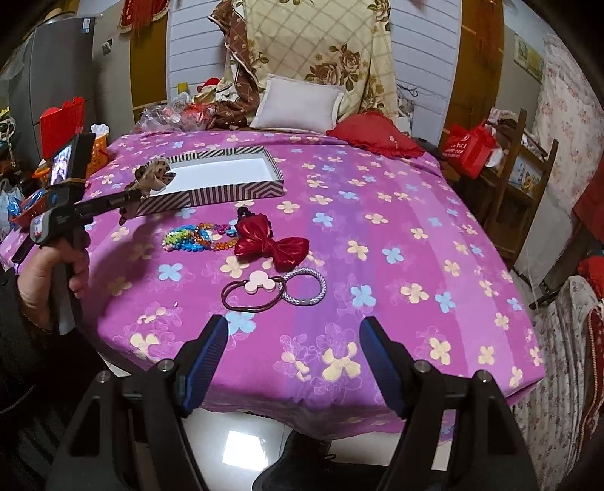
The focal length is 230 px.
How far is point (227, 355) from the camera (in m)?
0.22
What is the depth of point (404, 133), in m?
1.02
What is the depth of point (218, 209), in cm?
40.1
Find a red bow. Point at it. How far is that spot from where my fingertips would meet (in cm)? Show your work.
Where the fingertips would meet: pixel (293, 321), depth ≈ 12.9 cm
Red bow: pixel (272, 243), depth ≈ 31.4 cm
Ahead = object depth − fingertip depth = 31.4 − 12.9 = 18.5 cm
Right of the fingertips ≈ -2.7 cm
Down from the fingertips ≈ -5.7 cm
Straight-line distance = √(ahead² + right² + down²) = √(18.5² + (-2.7)² + (-5.7)²) = 19.5 cm
